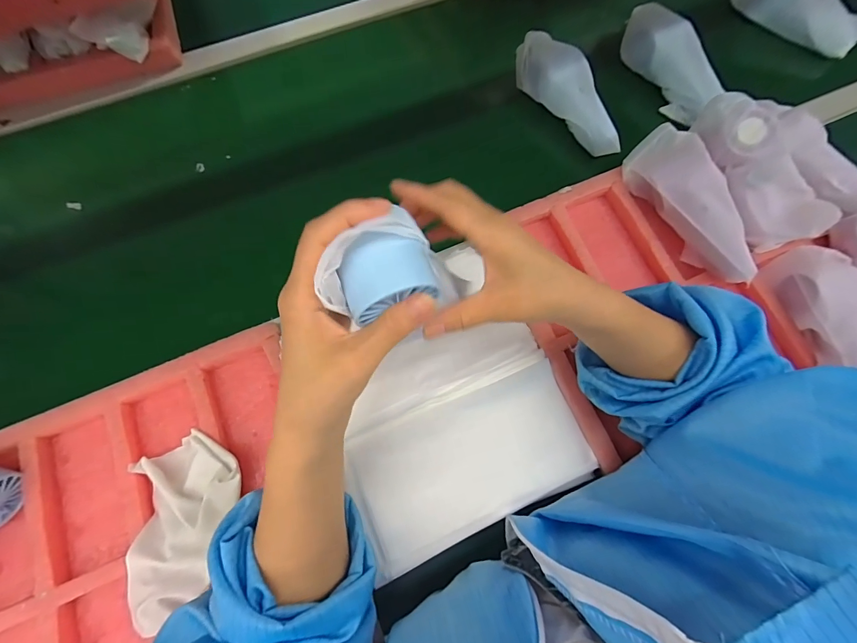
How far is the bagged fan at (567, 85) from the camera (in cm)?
50.9
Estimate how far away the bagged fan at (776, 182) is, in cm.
43.2
